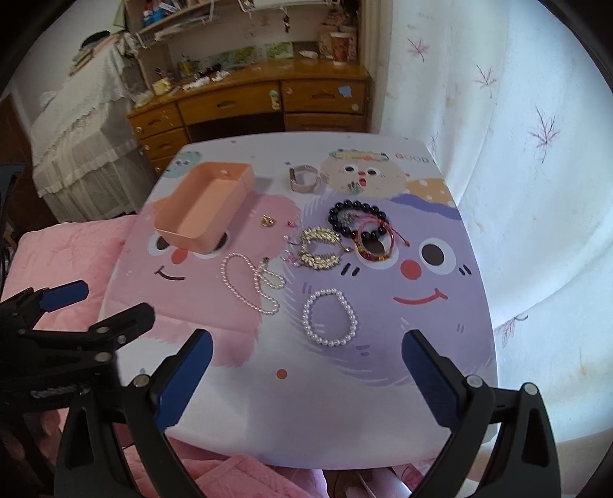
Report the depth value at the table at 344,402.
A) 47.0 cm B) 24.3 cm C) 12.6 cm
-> B)
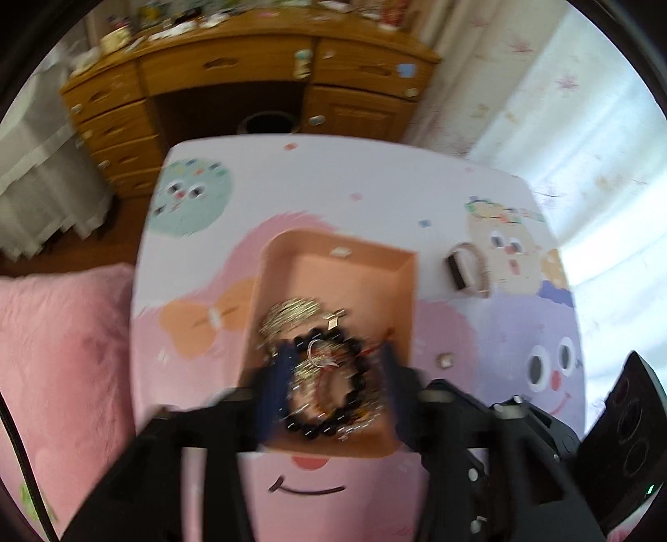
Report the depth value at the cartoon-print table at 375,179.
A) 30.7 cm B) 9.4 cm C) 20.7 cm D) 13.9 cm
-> A)
